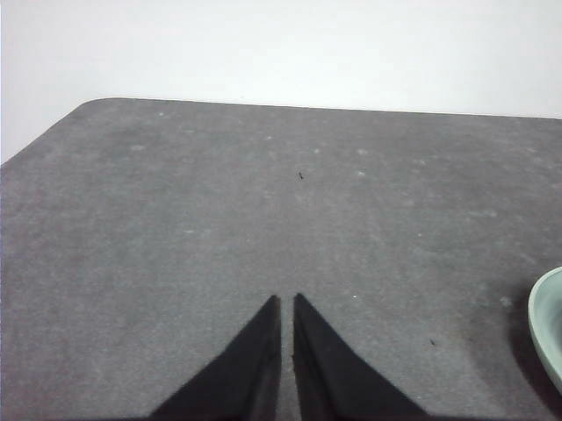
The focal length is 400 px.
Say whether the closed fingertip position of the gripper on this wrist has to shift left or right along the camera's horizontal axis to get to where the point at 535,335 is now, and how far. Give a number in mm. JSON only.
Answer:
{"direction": "right", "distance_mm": 155}

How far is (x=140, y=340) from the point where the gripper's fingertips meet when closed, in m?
0.178

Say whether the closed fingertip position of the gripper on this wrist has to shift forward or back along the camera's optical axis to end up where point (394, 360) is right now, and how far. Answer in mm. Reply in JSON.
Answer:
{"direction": "forward", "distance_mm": 138}

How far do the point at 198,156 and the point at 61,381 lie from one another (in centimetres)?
33.1

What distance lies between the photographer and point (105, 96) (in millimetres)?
694

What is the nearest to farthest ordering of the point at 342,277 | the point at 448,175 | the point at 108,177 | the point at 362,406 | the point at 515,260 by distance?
1. the point at 362,406
2. the point at 342,277
3. the point at 515,260
4. the point at 108,177
5. the point at 448,175

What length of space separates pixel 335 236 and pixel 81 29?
21.62 inches

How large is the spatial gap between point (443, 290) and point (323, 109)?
0.485 metres

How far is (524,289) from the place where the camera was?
0.331 metres

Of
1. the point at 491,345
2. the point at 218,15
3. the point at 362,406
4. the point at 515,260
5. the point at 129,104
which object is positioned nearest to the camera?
the point at 362,406

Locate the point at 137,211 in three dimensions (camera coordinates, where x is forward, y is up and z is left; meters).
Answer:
(0.395, -0.001, 0.148)

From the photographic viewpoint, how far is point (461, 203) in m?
0.452

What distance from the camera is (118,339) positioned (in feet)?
0.859

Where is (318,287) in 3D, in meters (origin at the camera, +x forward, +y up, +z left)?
(0.318, -0.061, -0.025)

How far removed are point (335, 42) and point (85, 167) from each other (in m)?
0.444

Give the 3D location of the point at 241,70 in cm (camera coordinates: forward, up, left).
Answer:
(68.9, 24.2, 7.9)

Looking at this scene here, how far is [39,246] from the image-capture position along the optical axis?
13.35 inches

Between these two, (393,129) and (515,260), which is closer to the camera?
(515,260)

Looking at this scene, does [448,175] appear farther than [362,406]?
Yes

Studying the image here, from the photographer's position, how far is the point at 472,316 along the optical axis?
0.988 ft

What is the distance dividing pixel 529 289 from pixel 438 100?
50.3 cm

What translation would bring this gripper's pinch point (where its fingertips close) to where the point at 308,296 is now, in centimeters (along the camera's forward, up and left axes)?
(18.4, -3.7, -1.5)

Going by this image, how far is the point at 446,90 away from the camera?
28.99 inches

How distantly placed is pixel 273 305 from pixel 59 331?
0.715 ft

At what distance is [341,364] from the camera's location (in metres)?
0.081

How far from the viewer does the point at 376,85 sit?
0.721 metres

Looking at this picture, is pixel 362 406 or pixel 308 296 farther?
pixel 308 296
